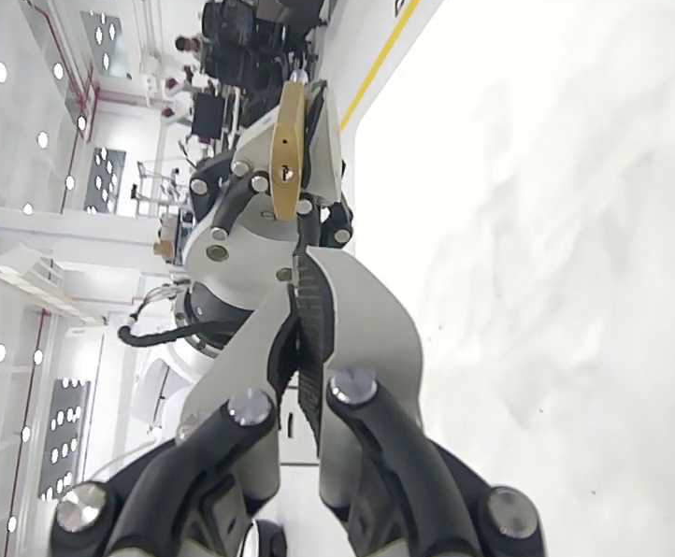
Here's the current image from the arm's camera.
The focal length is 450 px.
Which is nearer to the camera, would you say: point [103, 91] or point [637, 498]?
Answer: point [637, 498]
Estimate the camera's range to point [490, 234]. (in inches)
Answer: 15.4in
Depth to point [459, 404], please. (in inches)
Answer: 16.3in
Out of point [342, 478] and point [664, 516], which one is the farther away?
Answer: point [664, 516]
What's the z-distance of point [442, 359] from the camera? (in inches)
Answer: 17.7in
